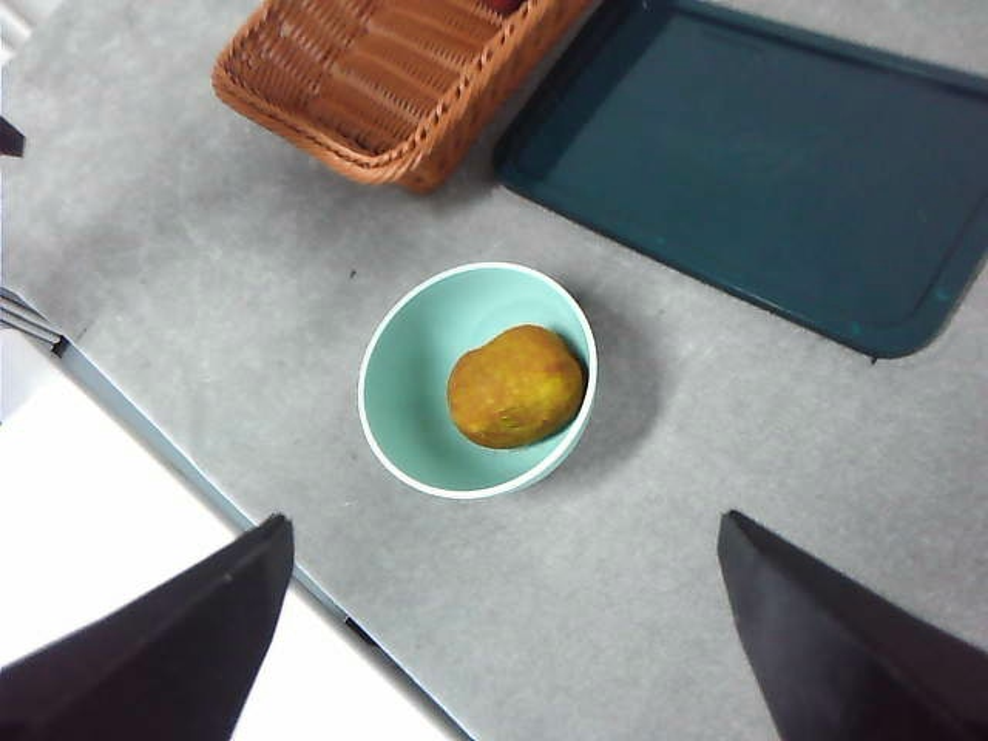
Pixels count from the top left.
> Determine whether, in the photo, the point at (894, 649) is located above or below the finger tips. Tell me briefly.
In the photo, the point at (894, 649) is below the finger tips.
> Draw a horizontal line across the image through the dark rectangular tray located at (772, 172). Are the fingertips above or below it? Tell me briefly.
The fingertips appear below the dark rectangular tray located at (772, 172) in the image.
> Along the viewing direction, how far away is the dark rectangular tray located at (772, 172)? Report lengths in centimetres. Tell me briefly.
37.7 centimeters from the camera.
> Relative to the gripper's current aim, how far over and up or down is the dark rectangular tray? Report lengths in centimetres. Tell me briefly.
Translate 14.3 centimeters to the right and 3.5 centimeters up.
